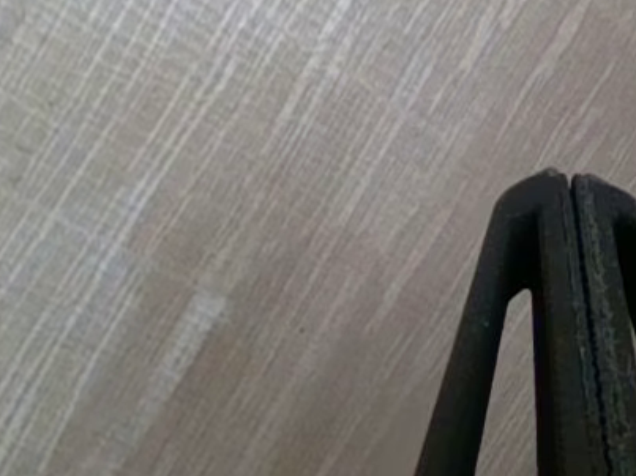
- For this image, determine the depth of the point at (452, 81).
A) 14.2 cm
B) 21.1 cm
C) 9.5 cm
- B) 21.1 cm
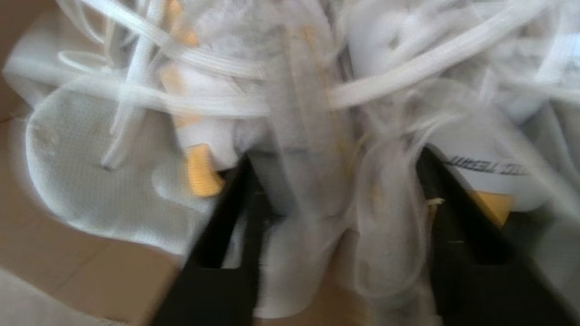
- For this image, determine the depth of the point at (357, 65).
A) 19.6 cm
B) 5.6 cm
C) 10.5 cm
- C) 10.5 cm
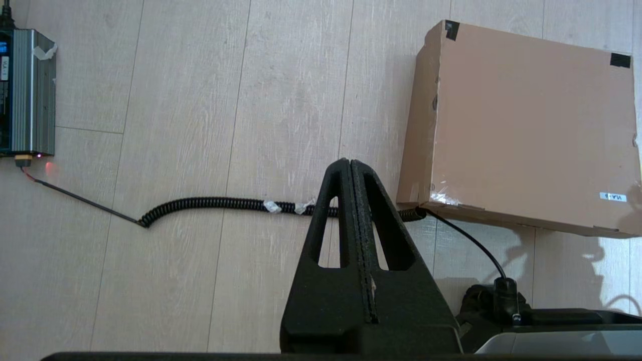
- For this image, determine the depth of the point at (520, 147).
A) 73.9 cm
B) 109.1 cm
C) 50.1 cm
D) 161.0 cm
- C) 50.1 cm
